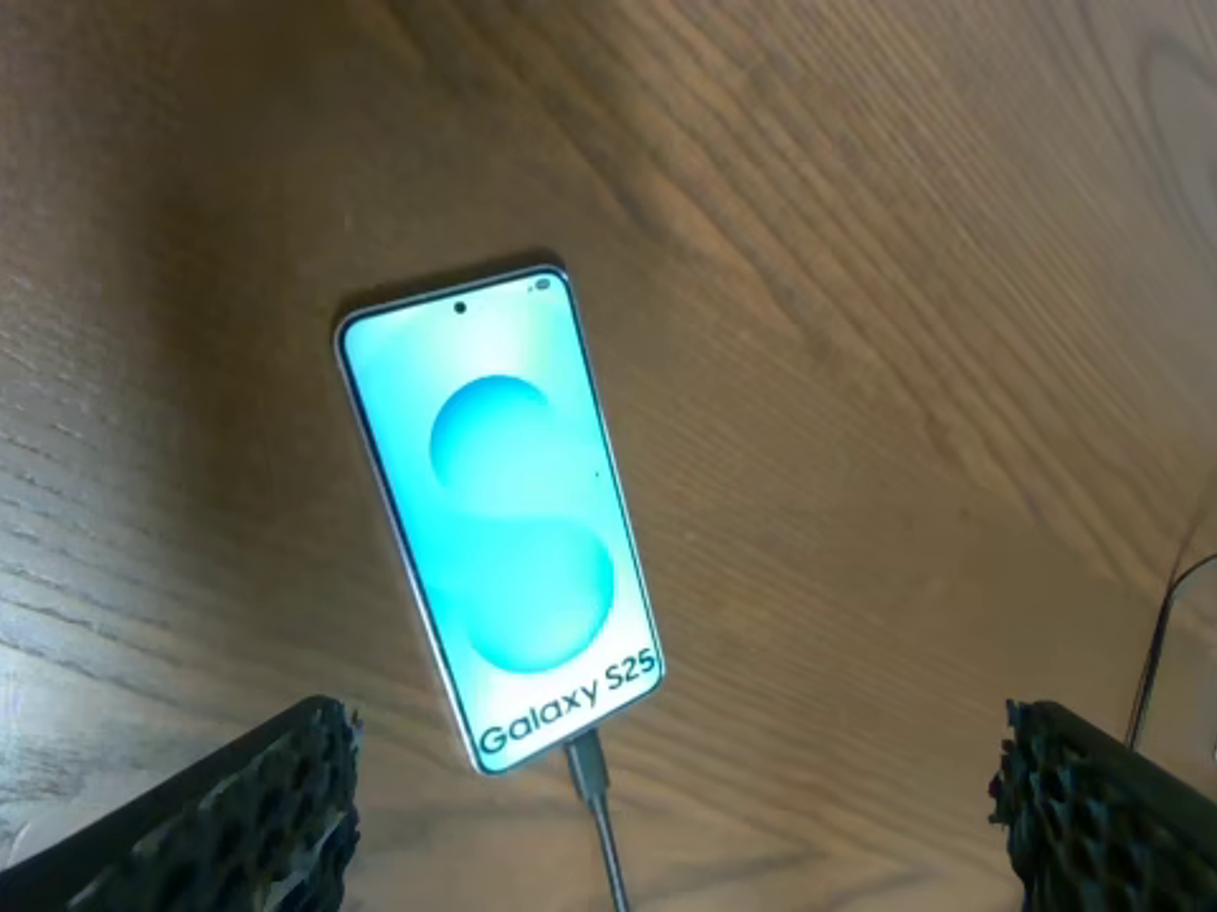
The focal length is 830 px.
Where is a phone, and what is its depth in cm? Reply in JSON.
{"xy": [462, 355], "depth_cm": 22.9}
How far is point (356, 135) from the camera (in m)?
0.214
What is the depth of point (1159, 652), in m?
0.506
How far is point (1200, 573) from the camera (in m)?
0.527
